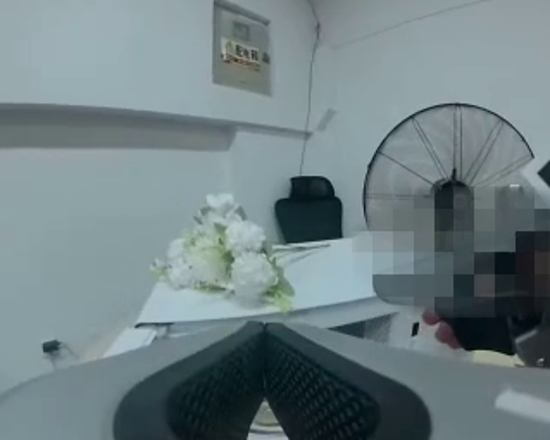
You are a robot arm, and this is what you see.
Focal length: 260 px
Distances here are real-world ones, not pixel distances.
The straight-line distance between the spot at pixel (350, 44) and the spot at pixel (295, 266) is 1871 millimetres.
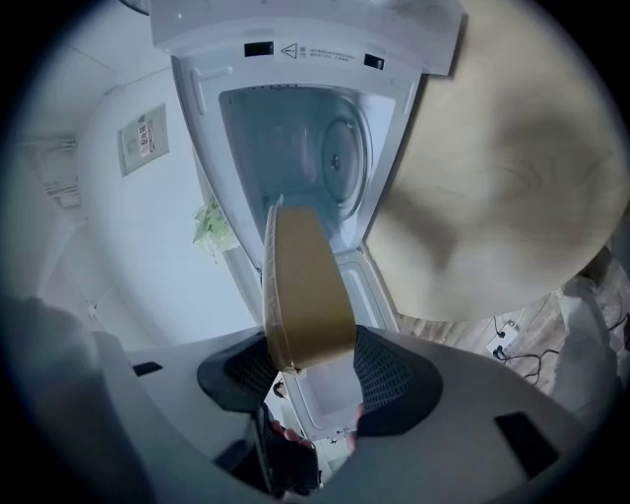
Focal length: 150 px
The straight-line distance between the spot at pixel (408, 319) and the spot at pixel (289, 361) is 289 millimetres.
